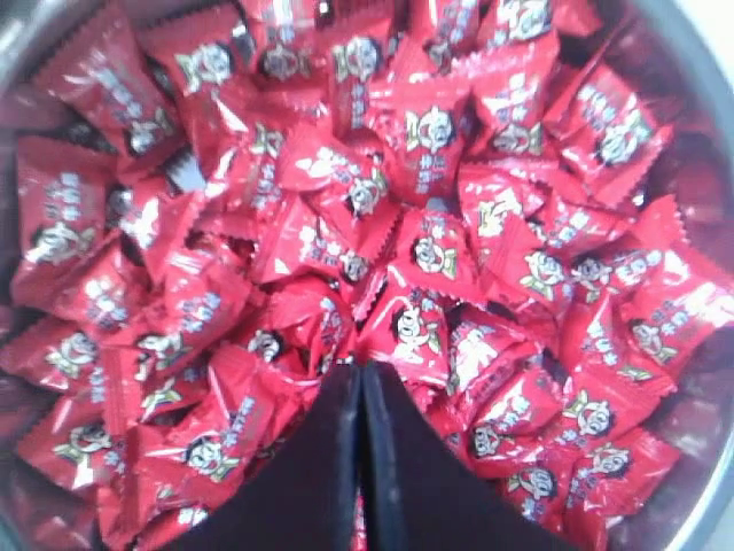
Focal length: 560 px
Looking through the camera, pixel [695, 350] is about 17.4 centimetres away.
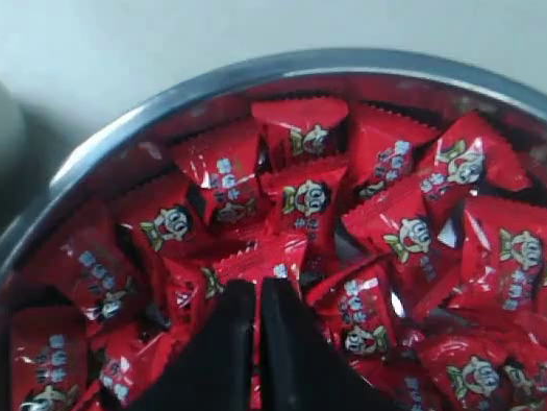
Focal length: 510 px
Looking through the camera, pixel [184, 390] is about 7.3 centimetres away.
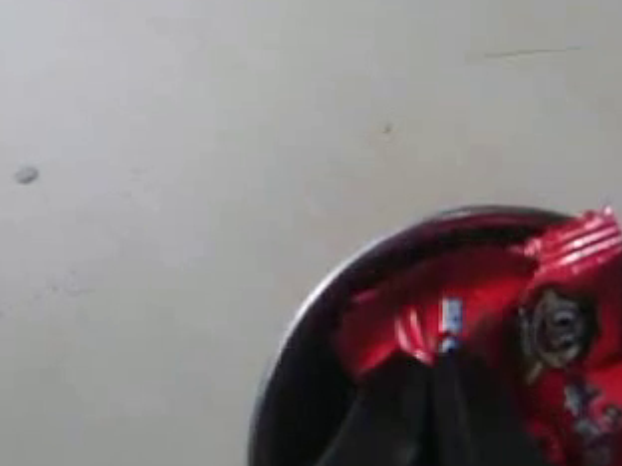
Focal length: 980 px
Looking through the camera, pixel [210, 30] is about 22.9 centimetres away.
